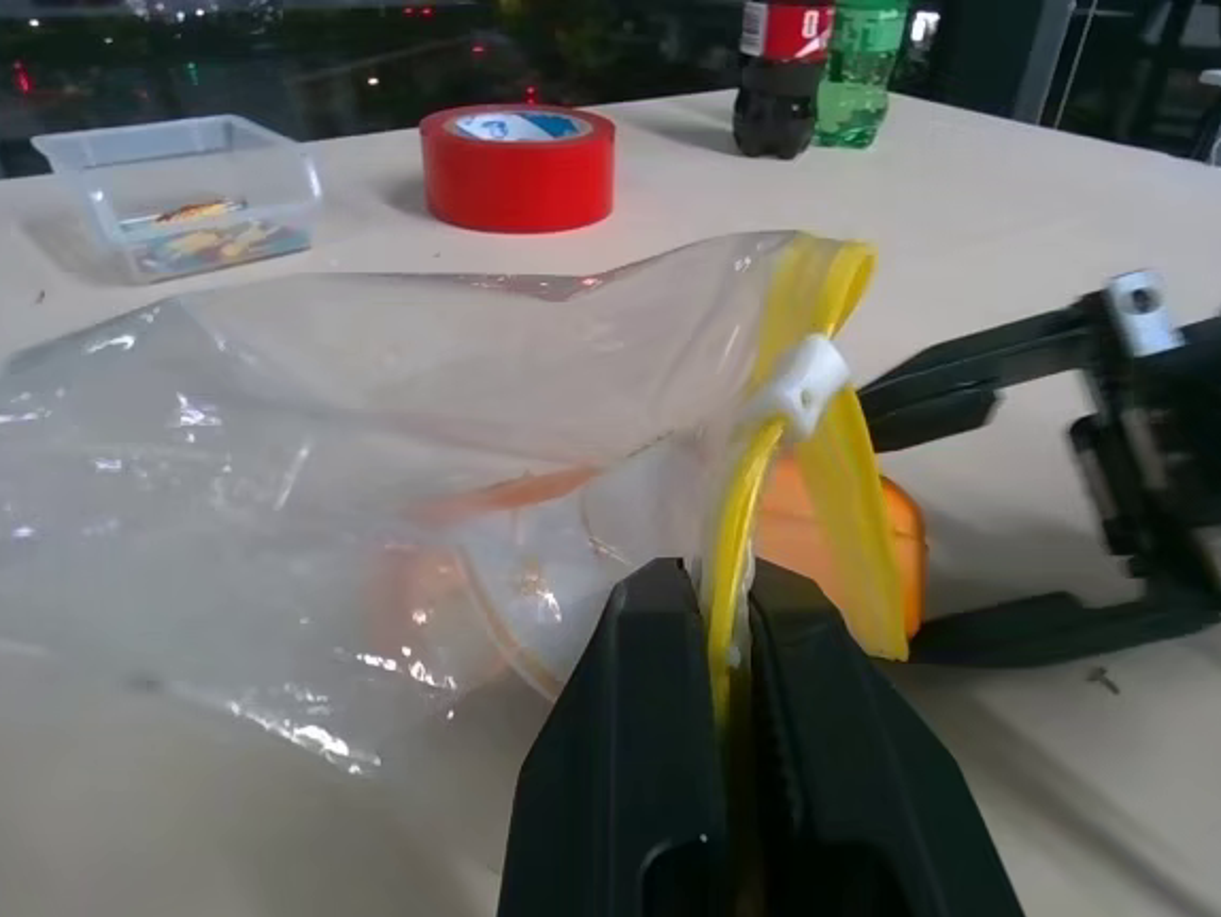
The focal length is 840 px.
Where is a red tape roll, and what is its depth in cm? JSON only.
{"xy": [526, 169], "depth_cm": 42.8}
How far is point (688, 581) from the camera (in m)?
0.082
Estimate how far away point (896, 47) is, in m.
0.574
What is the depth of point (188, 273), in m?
0.374
